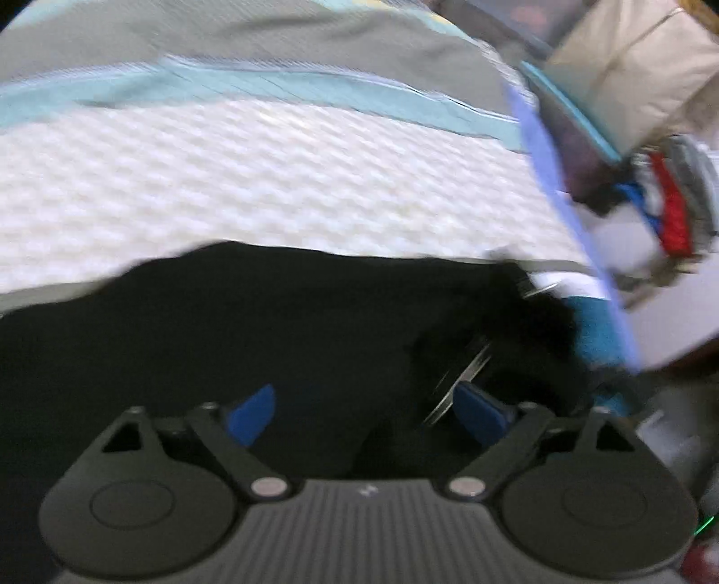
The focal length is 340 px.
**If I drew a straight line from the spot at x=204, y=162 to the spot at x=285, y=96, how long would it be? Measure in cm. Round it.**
18 cm.

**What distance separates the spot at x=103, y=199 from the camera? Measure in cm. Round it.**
22 cm.

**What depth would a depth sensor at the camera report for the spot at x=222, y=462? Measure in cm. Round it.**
7 cm.

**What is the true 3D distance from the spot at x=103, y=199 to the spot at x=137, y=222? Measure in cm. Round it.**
5 cm.

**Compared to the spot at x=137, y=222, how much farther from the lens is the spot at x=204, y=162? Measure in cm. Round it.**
5 cm.

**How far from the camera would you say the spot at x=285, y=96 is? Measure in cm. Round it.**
37 cm.

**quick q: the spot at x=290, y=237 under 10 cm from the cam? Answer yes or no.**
No.

